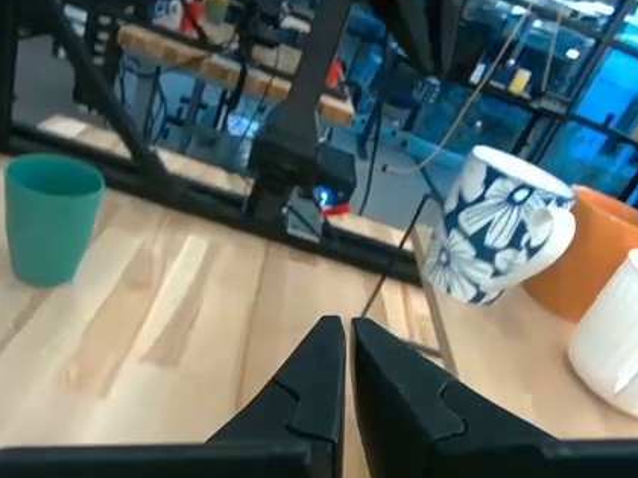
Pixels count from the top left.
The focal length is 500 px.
> Which side edge of the image does the orange mug @ (614, 229) manage to be nearer to than the blue mug @ (506, 226), right or left?
right
> Which side, right or left, should the arm veer to avoid clipping the orange mug @ (614, 229)?
left
> Suppose a robot labels objects in order along a horizontal pass, and the dark green cup @ (47, 229) gets a later label than the blue mug @ (506, 226). Did it start at the right or left?
right
> After turning this image 90 degrees to the right, is the dark green cup @ (47, 229) in the top or bottom half?
top
